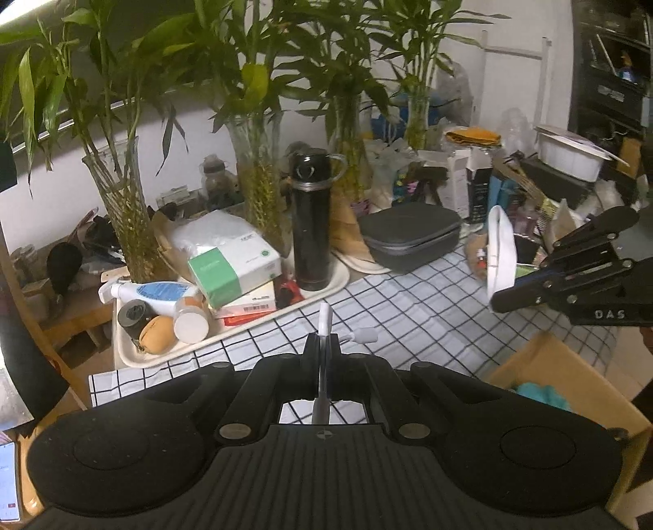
(1) Check whether the distance from the camera to point (476, 77) exceeds 40 centimetres.
Solution: Yes
(2) Of point (71, 208) and point (63, 260), which one is farther from the camera?
Solution: Point (71, 208)
(3) Is point (71, 213) set back farther from the camera than point (292, 350)?
Solution: Yes
(4) Who's farther from the camera here, point (171, 260) or point (246, 365)?
Solution: Point (171, 260)
